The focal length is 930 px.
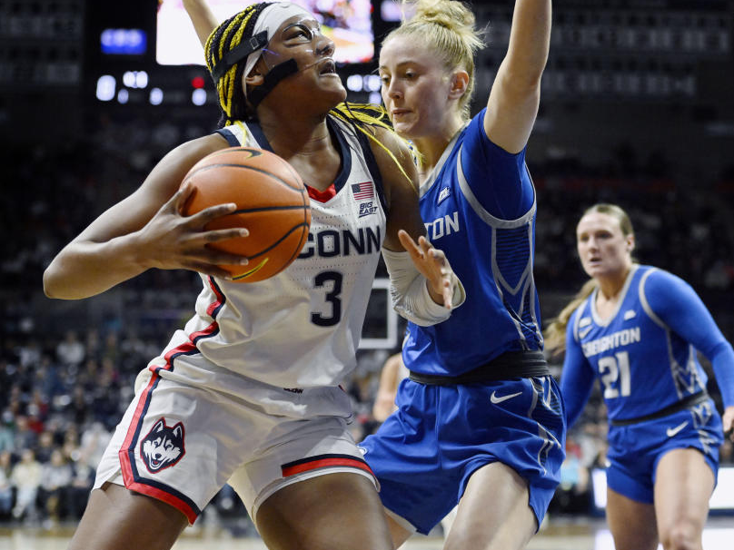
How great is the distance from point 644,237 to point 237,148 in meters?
20.3

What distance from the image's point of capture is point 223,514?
12.9 meters

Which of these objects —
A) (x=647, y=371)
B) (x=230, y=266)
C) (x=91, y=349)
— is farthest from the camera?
(x=91, y=349)

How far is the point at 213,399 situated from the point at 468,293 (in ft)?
2.98

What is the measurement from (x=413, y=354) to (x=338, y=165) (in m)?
0.77

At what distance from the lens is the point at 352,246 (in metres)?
2.64

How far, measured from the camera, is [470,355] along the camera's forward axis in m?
3.00

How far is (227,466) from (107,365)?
558 inches

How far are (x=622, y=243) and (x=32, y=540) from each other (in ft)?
26.7

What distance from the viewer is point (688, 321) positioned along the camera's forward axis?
4.31 meters

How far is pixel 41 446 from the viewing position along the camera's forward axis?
42.7ft

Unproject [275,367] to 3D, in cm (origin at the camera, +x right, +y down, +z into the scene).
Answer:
(-25, 26, 258)

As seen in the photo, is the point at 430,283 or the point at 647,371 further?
the point at 647,371

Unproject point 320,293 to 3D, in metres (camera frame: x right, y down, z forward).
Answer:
(-0.13, 0.05, 2.60)

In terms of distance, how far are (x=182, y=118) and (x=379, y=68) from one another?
18.5m

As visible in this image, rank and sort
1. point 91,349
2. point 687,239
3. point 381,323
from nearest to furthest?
1. point 381,323
2. point 91,349
3. point 687,239

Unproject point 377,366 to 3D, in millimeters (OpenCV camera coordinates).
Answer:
(185, 1613, 16450)

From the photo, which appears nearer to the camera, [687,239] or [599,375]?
[599,375]

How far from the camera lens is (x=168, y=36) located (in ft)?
55.6

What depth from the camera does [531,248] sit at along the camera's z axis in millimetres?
3062

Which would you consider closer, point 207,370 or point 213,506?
point 207,370

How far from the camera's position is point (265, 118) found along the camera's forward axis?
2.77 m

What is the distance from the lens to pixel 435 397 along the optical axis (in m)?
3.08
